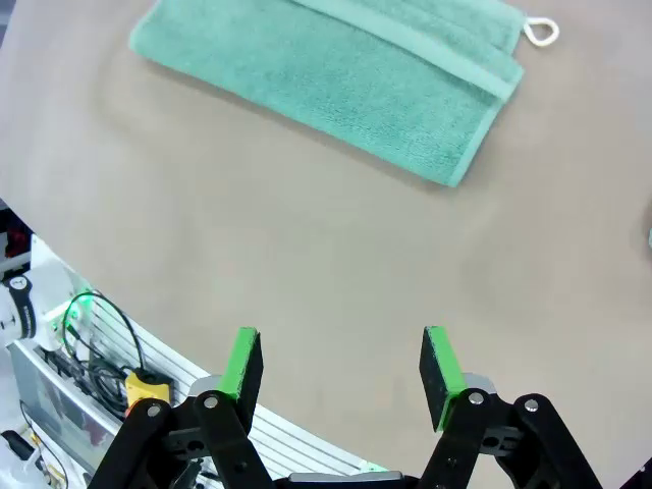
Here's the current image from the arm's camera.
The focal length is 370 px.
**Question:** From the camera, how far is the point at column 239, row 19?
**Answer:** The point at column 239, row 19 sits about 29.0 centimetres away.

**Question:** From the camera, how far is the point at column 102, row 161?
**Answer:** The point at column 102, row 161 sits about 37.2 centimetres away.

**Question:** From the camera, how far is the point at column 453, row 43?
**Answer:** The point at column 453, row 43 sits about 25.0 centimetres away.

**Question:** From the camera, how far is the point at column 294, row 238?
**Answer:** The point at column 294, row 238 sits about 33.1 centimetres away.

